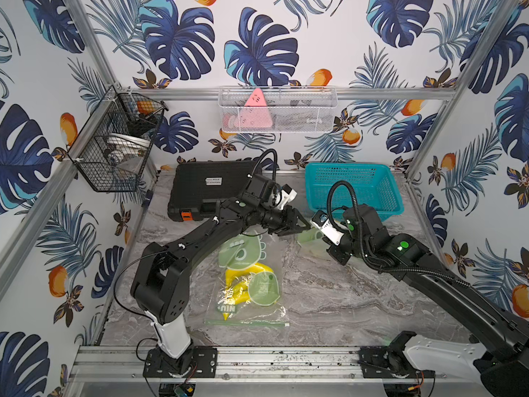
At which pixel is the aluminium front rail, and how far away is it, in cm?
(265, 364), 77.0 cm
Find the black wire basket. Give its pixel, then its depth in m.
(112, 152), 0.850 m
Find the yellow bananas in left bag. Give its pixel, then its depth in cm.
(237, 290), 87.3 cm
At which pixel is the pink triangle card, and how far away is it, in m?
(255, 113), 0.929 m
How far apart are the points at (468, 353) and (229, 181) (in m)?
0.889
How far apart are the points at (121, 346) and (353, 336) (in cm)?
69.2
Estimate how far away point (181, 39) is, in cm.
82.3
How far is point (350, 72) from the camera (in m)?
0.914
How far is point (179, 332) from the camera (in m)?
0.602
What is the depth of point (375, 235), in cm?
55.8
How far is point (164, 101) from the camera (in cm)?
97.9
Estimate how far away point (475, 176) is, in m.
0.871
